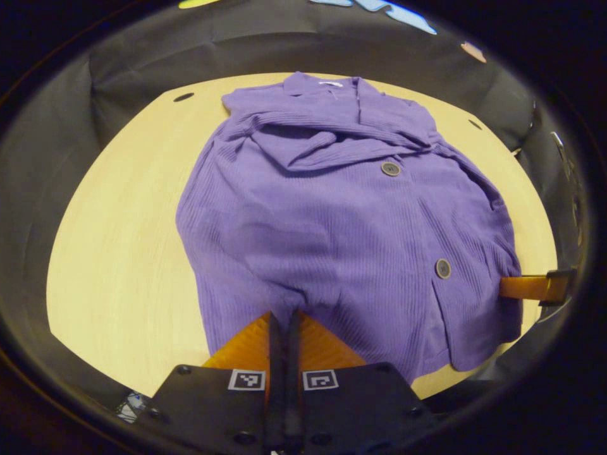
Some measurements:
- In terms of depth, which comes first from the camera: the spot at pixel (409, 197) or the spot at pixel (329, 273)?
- Comparing how far the spot at pixel (409, 197) and the spot at pixel (329, 273) are from the camera, the nearer is the spot at pixel (329, 273).
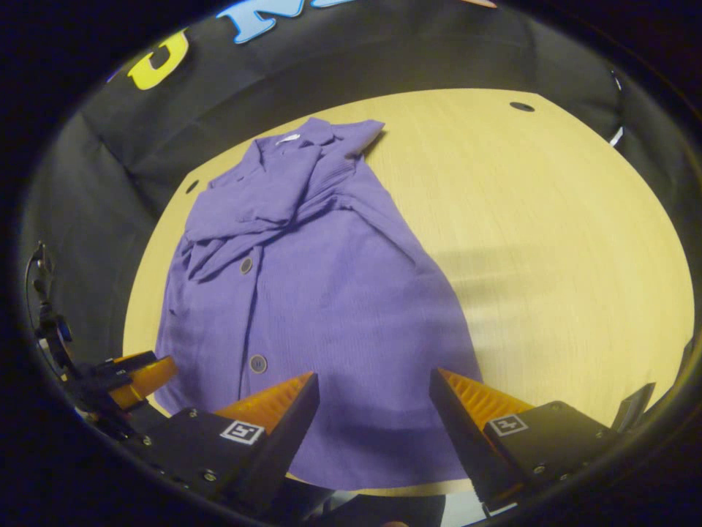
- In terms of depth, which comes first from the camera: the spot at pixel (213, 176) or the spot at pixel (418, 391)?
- Comparing how far the spot at pixel (213, 176) and the spot at pixel (418, 391) are from the camera, the nearer is the spot at pixel (418, 391).
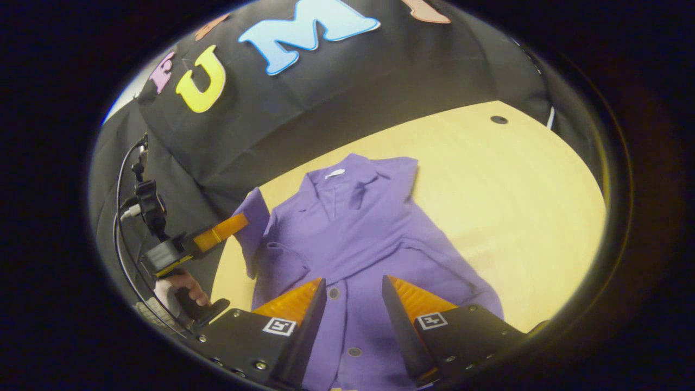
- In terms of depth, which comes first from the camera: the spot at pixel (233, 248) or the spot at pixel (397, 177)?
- Comparing how far the spot at pixel (233, 248) and the spot at pixel (397, 177) are from the camera, the nearer is the spot at pixel (397, 177).
